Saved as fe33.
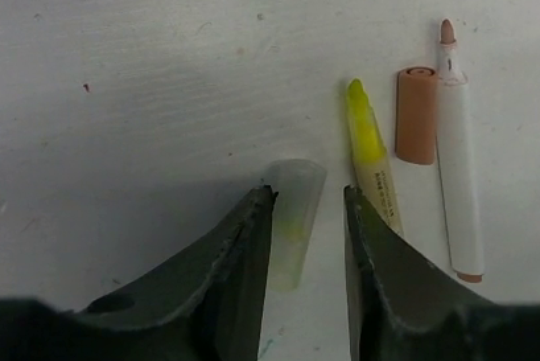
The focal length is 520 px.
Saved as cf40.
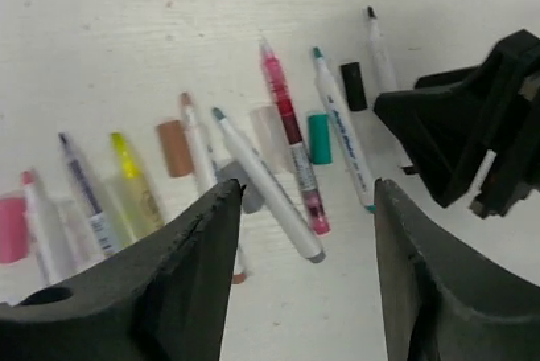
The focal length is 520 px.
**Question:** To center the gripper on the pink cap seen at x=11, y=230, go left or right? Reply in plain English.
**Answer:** From what I can see, left.

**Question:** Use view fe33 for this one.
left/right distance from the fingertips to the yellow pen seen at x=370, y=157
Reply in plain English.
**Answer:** About 0.7 in to the right, I think.

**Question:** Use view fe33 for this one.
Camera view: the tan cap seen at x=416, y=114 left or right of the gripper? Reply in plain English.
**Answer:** Easy: right.

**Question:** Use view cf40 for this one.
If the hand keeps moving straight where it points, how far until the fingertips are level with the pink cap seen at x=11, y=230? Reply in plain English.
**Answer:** 1.7 in ahead.

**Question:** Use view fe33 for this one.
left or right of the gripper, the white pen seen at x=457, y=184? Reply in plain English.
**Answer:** Easy: right.

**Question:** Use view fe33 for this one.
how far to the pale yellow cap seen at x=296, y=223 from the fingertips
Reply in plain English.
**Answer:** Around 0.7 in, I'd say.

